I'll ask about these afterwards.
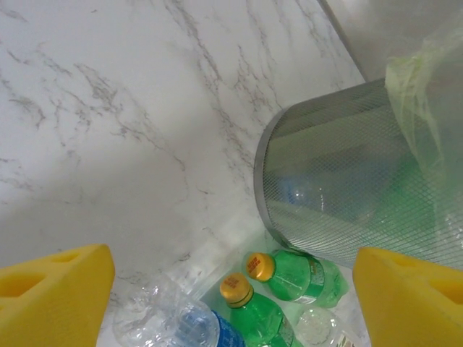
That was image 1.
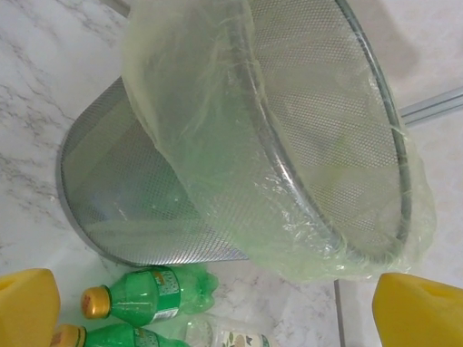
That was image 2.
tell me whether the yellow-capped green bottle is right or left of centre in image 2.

left

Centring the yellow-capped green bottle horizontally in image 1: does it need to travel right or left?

left

